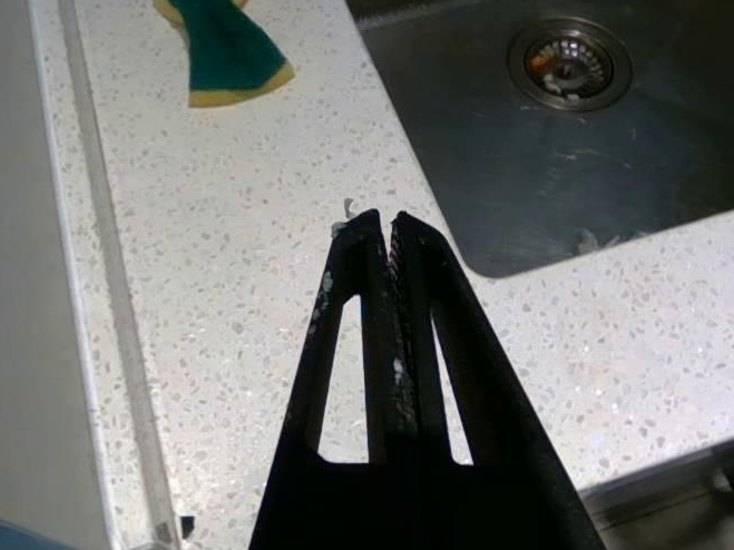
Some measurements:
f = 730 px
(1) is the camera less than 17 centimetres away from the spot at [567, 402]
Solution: Nope
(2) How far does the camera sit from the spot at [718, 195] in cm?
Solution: The spot at [718, 195] is at a depth of 60.6 centimetres.
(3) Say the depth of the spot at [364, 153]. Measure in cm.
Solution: Along the camera's viewing axis, the spot at [364, 153] is 32.9 centimetres out.
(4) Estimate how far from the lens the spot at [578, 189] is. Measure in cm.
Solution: The distance between the lens and the spot at [578, 189] is 60.7 centimetres.
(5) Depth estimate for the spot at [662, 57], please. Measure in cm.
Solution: The image puts the spot at [662, 57] at a depth of 67.4 centimetres.
